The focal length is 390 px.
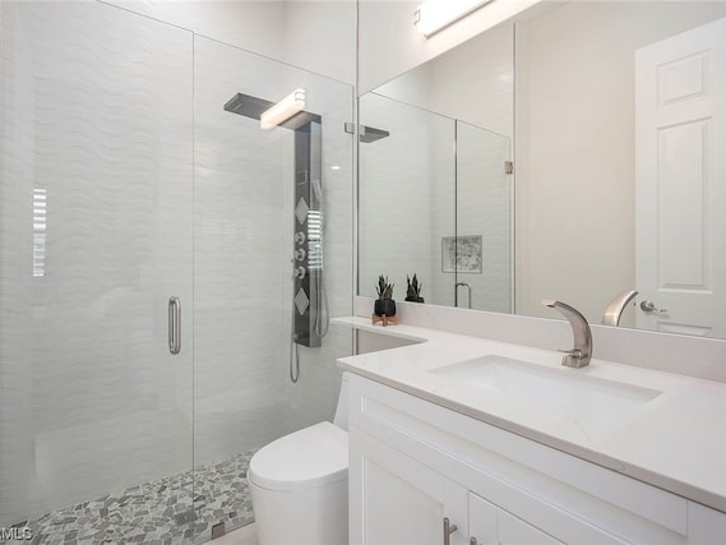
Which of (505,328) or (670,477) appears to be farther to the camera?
(505,328)

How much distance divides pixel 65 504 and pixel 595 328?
223 centimetres

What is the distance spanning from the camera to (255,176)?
2147mm

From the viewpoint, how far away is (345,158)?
6.97 feet

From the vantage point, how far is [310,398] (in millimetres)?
2157

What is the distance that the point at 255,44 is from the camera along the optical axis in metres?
2.41

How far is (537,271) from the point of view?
50.9 inches

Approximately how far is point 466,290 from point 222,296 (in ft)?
4.18

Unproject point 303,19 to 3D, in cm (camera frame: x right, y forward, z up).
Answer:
(-38, 241, 158)

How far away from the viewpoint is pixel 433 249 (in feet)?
5.56

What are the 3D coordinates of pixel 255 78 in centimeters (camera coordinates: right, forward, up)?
(-60, 214, 108)

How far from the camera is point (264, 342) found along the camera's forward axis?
87.0 inches

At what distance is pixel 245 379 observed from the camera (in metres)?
2.14

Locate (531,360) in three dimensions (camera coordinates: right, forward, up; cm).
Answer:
(48, 111, -25)

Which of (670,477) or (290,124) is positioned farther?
(290,124)

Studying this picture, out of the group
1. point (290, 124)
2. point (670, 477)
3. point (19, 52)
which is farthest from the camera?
point (290, 124)

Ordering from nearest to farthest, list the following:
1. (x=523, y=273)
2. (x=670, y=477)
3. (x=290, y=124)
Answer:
(x=670, y=477) < (x=523, y=273) < (x=290, y=124)

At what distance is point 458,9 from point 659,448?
1.60 metres

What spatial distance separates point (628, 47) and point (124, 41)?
2.09 meters

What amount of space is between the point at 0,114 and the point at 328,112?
143 cm

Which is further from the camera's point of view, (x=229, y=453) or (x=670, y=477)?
(x=229, y=453)

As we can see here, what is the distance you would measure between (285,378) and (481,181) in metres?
1.51

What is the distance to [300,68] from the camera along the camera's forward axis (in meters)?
2.27
